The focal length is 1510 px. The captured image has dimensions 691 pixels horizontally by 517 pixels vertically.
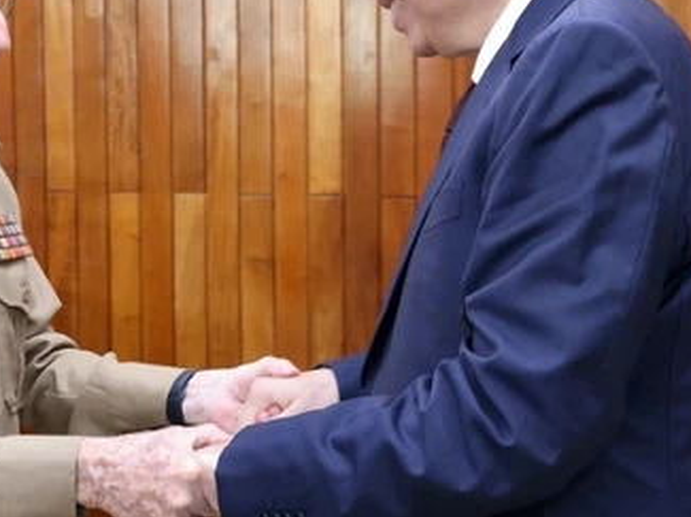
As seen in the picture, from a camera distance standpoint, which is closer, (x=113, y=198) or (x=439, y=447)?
(x=439, y=447)

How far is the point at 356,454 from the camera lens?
154 cm

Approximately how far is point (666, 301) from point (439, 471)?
11.9 inches

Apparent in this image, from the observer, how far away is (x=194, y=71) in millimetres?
3532

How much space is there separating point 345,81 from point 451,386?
1.95 m

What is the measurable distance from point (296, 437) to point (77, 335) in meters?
2.21

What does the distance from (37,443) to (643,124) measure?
0.76m

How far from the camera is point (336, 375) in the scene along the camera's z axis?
2.20 metres

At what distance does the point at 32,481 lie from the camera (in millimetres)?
1685

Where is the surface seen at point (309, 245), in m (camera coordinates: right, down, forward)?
(-0.08, -0.03, 3.46)

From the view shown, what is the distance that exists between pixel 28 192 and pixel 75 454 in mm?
2085

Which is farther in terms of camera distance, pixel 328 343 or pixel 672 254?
pixel 328 343

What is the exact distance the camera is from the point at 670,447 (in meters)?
1.58

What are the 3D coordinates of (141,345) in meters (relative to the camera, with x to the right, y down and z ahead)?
(-0.49, 0.21, 3.64)

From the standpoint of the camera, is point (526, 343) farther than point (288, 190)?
No

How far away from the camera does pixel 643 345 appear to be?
1.56 meters

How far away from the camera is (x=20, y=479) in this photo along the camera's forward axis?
66.1 inches

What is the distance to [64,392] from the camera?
223 cm

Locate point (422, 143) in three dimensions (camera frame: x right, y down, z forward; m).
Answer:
(0.17, -0.25, 3.35)

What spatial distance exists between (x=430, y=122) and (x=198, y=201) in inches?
23.4

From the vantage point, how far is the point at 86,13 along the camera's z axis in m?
3.62
